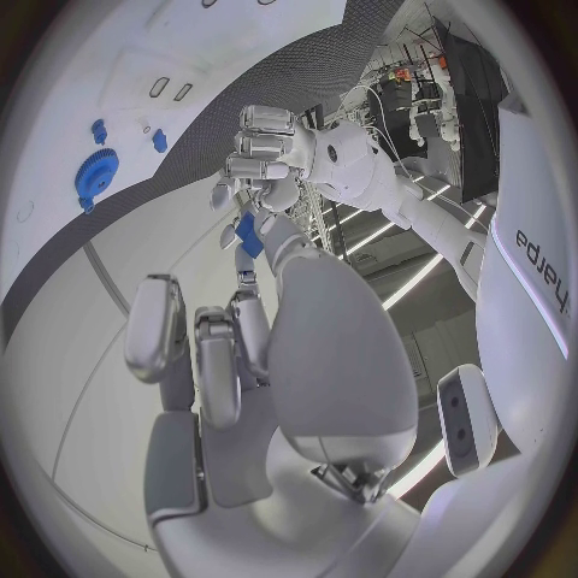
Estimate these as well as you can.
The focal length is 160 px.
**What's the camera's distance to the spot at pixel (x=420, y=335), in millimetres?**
About 2061 millimetres.

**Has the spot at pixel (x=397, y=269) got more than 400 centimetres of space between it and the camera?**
No.

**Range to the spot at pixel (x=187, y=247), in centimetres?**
About 99.7 centimetres.

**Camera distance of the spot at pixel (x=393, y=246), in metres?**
About 3.187 metres.

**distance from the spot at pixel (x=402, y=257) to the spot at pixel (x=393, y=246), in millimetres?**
About 300 millimetres.

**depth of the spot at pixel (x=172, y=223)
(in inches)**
About 35.7 inches.

